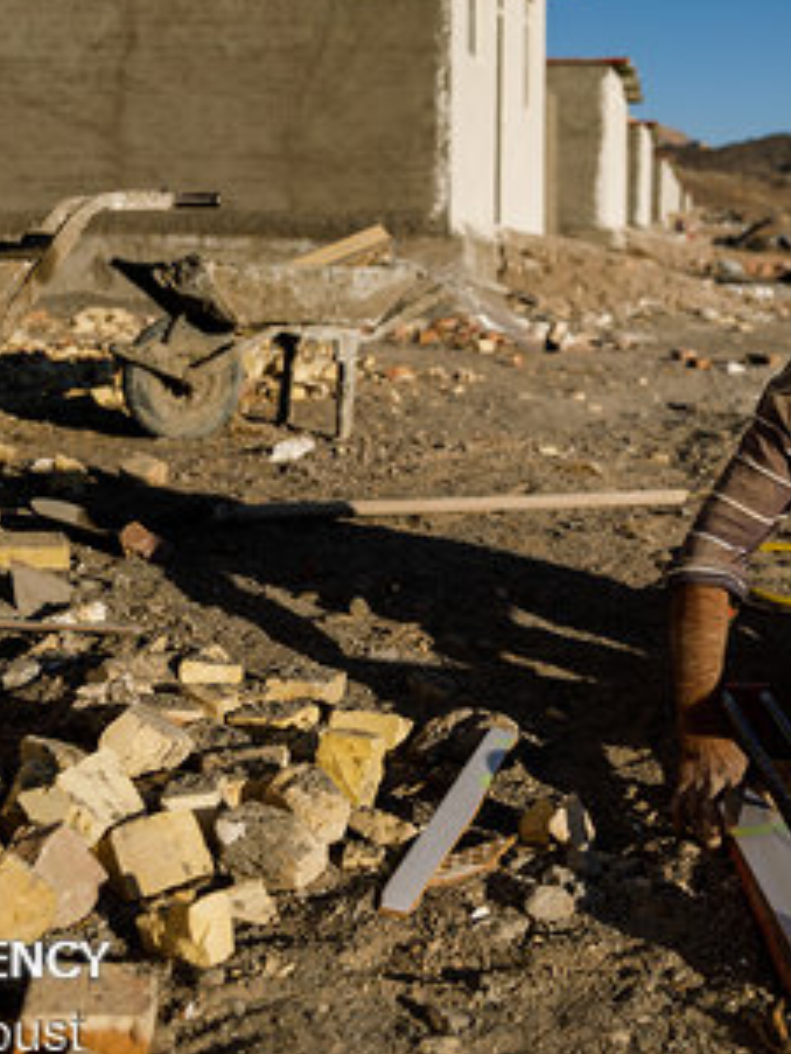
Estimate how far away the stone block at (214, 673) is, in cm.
310.4
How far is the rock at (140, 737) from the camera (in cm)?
256.2
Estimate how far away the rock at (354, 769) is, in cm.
259.6
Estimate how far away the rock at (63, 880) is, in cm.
216.2
